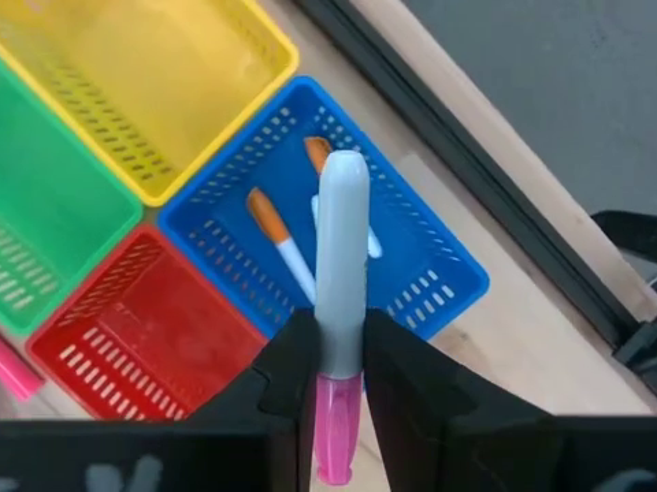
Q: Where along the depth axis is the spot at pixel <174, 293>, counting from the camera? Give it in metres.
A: 0.300 metres
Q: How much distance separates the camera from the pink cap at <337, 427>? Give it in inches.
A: 4.2 inches
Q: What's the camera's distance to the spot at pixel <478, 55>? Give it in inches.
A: 42.2 inches
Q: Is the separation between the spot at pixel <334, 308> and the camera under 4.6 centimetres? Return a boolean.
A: false
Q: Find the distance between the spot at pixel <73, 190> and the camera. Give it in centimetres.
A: 28.6 centimetres
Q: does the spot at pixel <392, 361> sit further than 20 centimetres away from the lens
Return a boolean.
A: false
